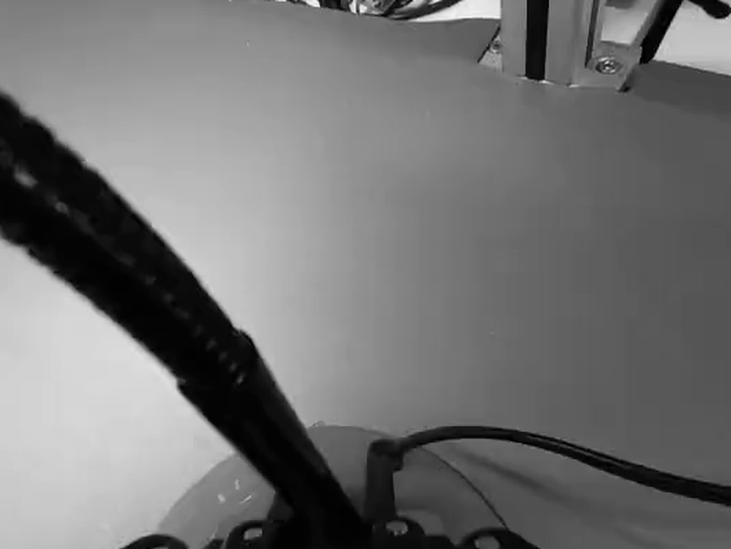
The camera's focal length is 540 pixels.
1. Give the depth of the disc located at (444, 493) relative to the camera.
approx. 167 mm
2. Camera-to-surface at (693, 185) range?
approx. 226 mm
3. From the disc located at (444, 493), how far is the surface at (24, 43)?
approx. 474 mm
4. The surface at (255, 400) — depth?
approx. 71 mm
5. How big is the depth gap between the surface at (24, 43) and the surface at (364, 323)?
approx. 210 mm
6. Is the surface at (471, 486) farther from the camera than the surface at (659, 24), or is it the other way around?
the surface at (659, 24)
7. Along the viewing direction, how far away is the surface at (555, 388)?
approx. 192 mm
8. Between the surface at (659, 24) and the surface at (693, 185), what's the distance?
approx. 124 mm
